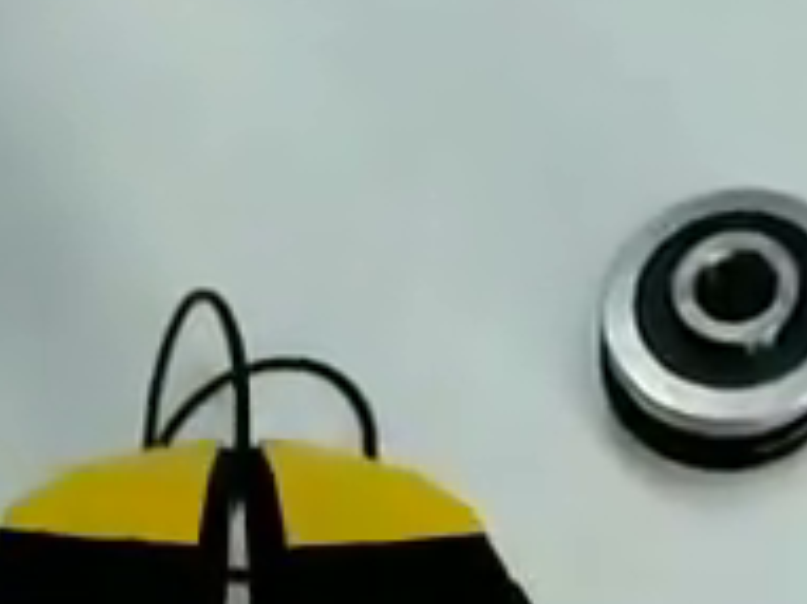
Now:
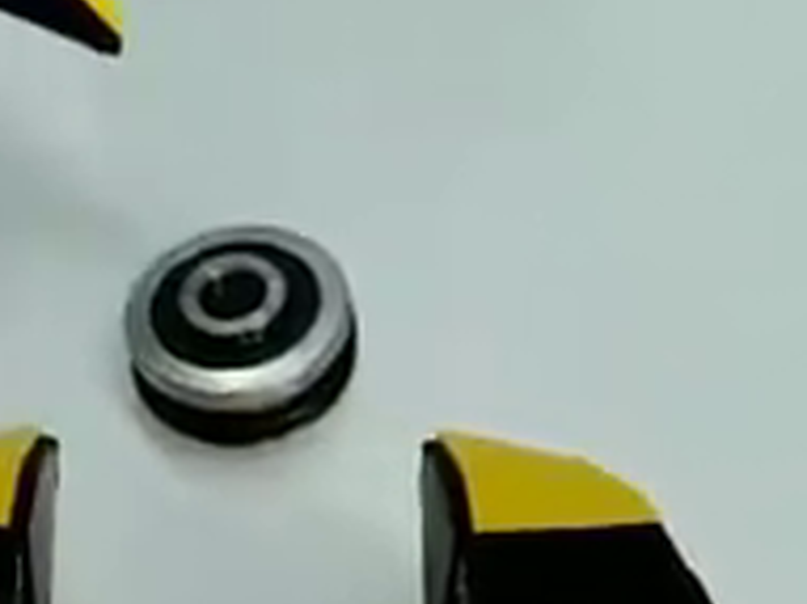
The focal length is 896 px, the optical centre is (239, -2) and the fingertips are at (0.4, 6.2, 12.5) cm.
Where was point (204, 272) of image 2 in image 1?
[699, 256]
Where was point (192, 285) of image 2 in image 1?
[685, 270]
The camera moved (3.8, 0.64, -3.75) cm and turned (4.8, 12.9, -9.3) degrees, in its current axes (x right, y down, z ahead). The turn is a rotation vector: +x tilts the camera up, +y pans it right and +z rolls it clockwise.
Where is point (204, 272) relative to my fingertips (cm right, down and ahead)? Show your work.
In image 1: (699, 256)
Lens distortion: too large to triangulate
Depth ≈ 16.3 cm
Right of the camera = (x − centre x) × depth / focal length = (204 − 239) × 16.3 / 896 = -0.6 cm
Down from the camera = (y − centre y) × depth / focal length = (272 − (-2)) × 16.3 / 896 = 5.0 cm
Offset = (right, down, depth) − fingertips = (-0.6, 5.0, 16.3) − (0.4, 6.2, 12.5) = (-1.0, -1.2, 3.8) cm
If I closed now, would that point be between the fingertips? no
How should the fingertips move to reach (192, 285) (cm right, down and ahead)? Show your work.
In image 1: (685, 270)
Lens distortion: too large to triangulate
Depth ≈ 16.1 cm
Right of the camera ≈ -0.9 cm
Down from the camera ≈ 5.3 cm
Offset = (right, down, depth) − fingertips = (-0.9, 5.3, 16.1) − (0.4, 6.2, 12.5) = (-1.3, -0.9, 3.6) cm
If I closed now, would that point be between the fingertips? no
